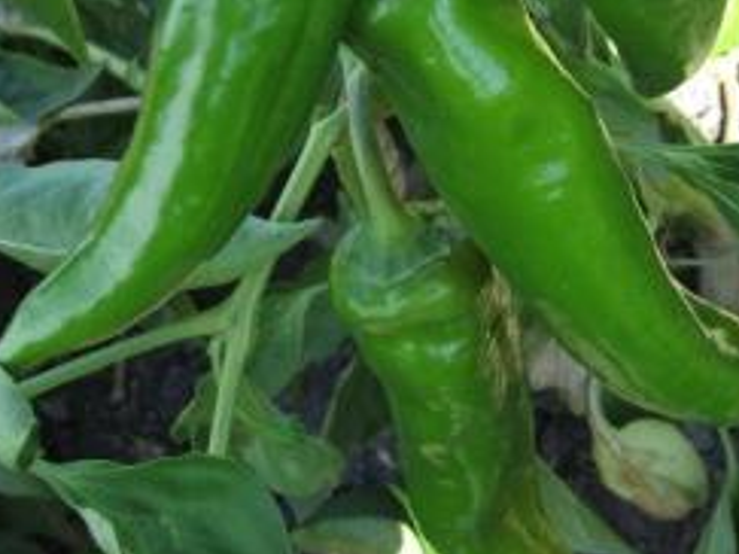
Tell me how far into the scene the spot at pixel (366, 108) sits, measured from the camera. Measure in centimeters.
67.3cm.

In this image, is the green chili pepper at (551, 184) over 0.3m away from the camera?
Yep.

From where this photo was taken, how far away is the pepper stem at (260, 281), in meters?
0.777m.

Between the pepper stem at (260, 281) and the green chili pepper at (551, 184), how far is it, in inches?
5.8in.

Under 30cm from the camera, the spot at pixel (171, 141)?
Nope.

